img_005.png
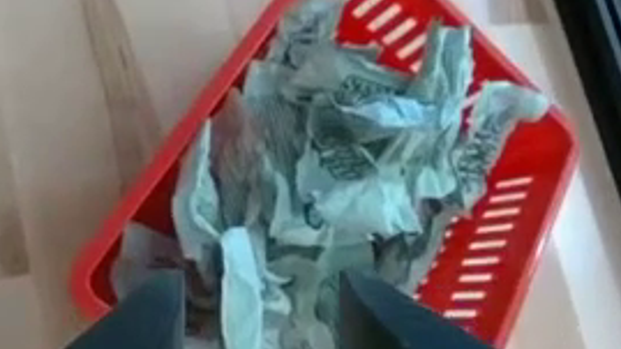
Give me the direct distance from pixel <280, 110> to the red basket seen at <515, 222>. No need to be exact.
About 9 cm apart.

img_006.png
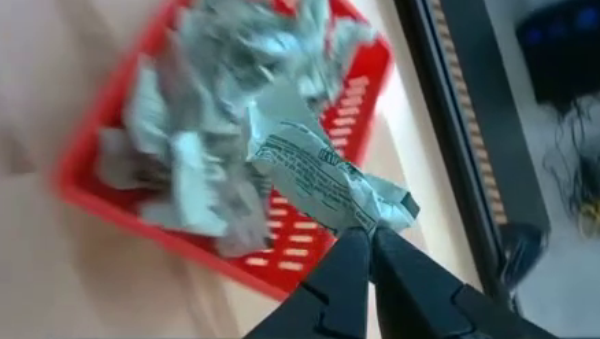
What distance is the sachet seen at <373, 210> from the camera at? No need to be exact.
Its depth is about 11 cm.

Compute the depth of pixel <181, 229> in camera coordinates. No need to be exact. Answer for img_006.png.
Pixel <181, 229> sits about 17 cm away.

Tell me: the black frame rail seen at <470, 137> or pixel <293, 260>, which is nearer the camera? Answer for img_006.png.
Should be pixel <293, 260>.

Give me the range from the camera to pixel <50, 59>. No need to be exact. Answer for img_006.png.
Looks like 20 cm.

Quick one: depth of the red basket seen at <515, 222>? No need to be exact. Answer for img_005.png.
It's roughly 25 cm from the lens.

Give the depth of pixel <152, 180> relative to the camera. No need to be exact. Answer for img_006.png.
It's 20 cm away.

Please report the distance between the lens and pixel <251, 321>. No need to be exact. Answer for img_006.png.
Roughly 24 cm.

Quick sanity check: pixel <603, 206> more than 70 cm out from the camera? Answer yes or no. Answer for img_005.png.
no

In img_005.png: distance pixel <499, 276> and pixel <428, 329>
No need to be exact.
That's roughly 16 cm.

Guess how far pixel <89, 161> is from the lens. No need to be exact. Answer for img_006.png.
Depth: 19 cm.

